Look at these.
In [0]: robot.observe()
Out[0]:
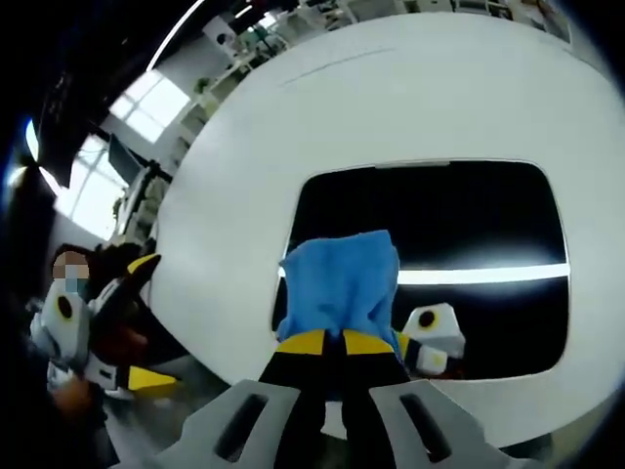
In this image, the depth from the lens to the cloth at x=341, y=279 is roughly 11.2 cm.
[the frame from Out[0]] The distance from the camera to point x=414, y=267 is 12.6 cm.
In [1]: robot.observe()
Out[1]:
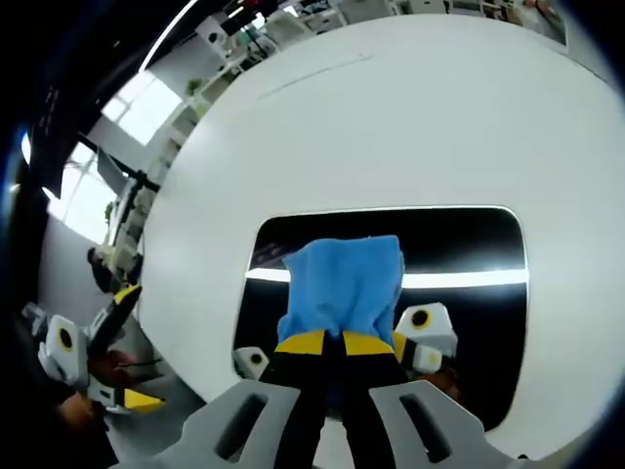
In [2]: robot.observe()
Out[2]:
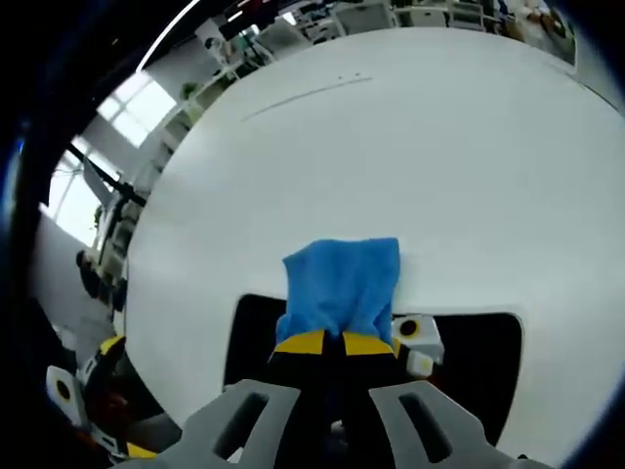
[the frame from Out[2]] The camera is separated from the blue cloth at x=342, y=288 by 11.1 cm.
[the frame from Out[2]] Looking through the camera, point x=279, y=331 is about 12.4 cm away.
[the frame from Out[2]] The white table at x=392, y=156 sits 18.4 cm from the camera.
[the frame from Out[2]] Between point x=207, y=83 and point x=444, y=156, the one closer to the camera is point x=444, y=156.
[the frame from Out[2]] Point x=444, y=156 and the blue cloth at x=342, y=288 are 15.8 cm apart.
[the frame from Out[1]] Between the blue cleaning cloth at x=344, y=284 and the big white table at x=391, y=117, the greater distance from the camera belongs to the big white table.
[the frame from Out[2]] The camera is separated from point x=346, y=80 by 30.0 cm.
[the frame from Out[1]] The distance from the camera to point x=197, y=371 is 18.3 cm.
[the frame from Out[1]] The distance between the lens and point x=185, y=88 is 249.0 cm.
